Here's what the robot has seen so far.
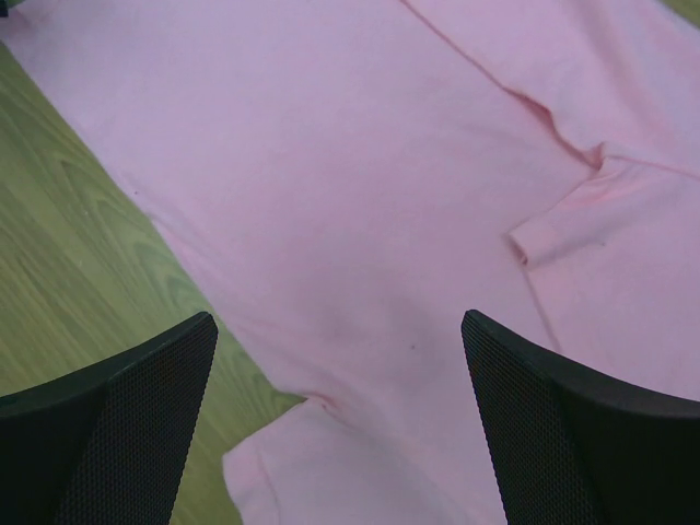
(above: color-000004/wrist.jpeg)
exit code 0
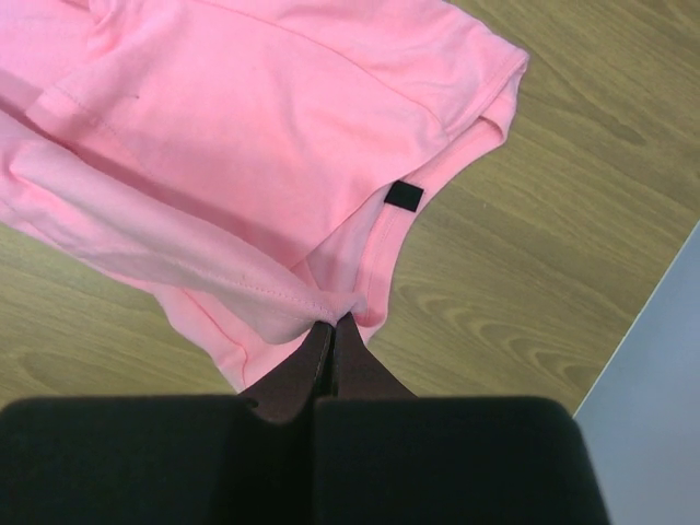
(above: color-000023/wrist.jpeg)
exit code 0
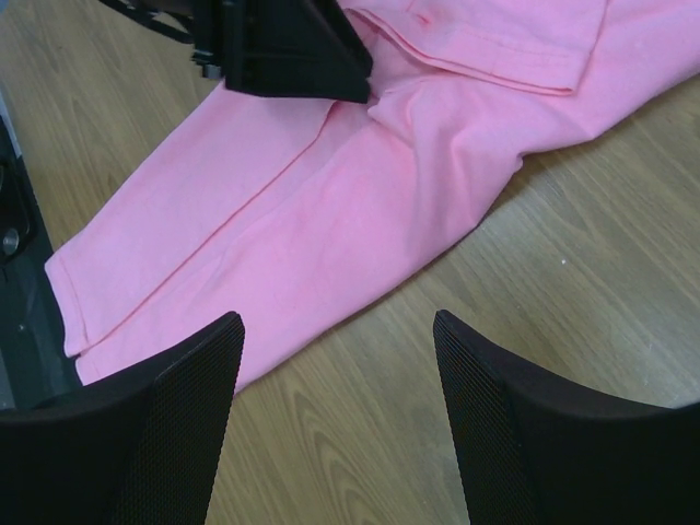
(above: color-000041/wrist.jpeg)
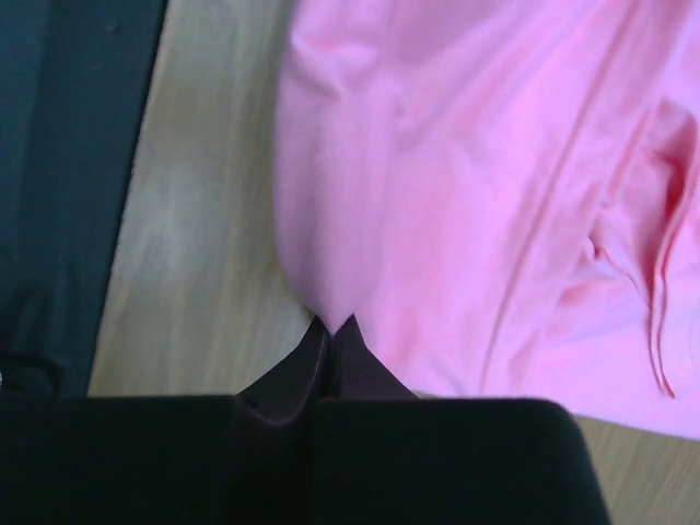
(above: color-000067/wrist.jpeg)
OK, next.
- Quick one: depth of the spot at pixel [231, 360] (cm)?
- 20.7 cm.
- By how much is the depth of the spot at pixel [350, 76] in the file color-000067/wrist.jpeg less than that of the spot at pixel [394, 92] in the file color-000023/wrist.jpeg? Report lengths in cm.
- 9.2 cm.
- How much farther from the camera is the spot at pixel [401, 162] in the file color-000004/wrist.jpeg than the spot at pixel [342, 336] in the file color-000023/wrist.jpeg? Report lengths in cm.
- 15.5 cm.
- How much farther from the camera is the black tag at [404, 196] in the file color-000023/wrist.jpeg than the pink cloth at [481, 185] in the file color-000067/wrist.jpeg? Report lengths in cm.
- 8.0 cm.
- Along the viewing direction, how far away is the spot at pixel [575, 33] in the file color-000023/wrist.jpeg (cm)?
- 27.5 cm.
